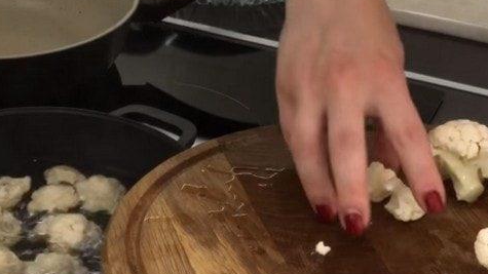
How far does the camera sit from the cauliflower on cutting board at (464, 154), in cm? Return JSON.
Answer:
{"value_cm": 102.4}
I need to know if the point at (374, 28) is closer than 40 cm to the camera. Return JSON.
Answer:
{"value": false}
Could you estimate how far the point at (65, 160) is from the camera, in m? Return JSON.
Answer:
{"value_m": 1.162}
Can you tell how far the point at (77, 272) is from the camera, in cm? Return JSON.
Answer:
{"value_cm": 104.5}
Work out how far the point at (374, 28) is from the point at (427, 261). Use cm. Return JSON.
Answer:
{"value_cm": 15.4}
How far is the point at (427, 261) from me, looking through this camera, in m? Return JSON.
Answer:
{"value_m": 0.985}
